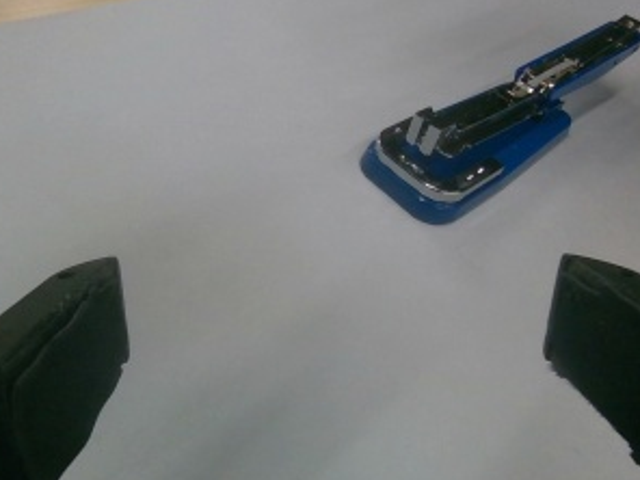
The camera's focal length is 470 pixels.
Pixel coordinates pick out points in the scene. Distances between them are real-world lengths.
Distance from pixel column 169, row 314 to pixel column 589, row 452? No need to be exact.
approx 16 centimetres
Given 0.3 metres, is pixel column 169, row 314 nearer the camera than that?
Yes.
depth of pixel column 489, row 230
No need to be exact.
23 centimetres, roughly.
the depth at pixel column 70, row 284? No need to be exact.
Roughly 8 centimetres.
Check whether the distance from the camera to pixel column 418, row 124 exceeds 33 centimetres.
No.
